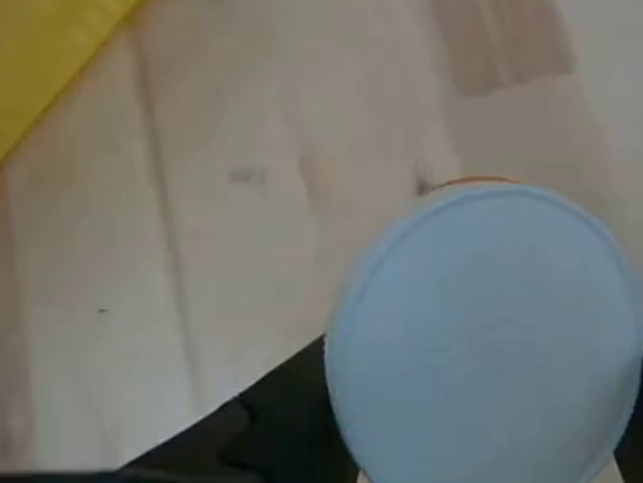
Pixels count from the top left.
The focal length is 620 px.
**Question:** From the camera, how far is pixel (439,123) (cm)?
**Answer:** 18.7 cm.

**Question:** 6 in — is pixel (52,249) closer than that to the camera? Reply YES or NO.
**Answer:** NO.

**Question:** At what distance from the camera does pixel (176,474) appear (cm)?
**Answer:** 6.0 cm.

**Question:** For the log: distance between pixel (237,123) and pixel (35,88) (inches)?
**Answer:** 2.2 in.

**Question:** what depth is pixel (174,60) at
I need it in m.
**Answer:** 0.204 m.

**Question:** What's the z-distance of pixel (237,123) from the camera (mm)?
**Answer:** 197 mm.

